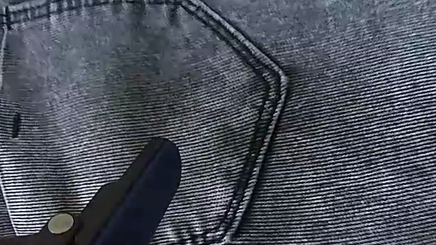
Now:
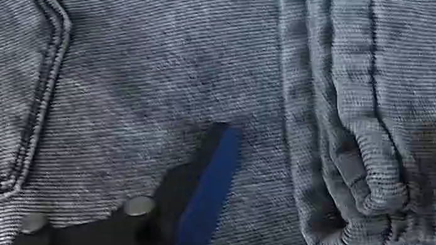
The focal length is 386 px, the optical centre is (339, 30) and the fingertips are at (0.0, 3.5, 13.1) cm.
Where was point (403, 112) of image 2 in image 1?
out of view
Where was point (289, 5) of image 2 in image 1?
out of view
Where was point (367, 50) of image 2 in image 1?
out of view
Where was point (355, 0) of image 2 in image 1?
out of view
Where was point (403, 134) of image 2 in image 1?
out of view
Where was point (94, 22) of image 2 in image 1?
[312, 76]
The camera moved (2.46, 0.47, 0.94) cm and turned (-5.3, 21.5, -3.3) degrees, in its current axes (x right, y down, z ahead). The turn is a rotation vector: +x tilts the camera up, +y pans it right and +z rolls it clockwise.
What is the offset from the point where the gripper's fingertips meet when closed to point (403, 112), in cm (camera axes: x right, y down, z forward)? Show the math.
In image 1: out of view, so can't triangulate
Depth by eye ≈ 12.1 cm
Right of the camera = (x - centre x) · depth / focal length = (403 - 339) · 12.1 / 386 = 2.0 cm
Down from the camera = (y - centre y) · depth / focal length = (112 - 30) · 12.1 / 386 = 2.6 cm
Offset = (right, down, depth) - fingertips = (2.0, 2.6, 12.1) - (0.0, 3.5, 13.1) = (2.0, -0.9, -1.0) cm
If I closed now, would that point be between the fingertips? maybe
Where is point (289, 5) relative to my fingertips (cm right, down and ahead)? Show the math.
In image 1: out of view, so can't triangulate
Depth by eye ≈ 13.0 cm
Right of the camera = (x - centre x) · depth / focal length = (289 - 339) · 13.0 / 386 = -1.7 cm
Down from the camera = (y - centre y) · depth / focal length = (5 - 30) · 13.0 / 386 = -0.8 cm
Offset = (right, down, depth) - fingertips = (-1.7, -0.8, 13.0) - (0.0, 3.5, 13.1) = (-1.7, -4.3, -0.1) cm
If I closed now, would that point be between the fingertips? no
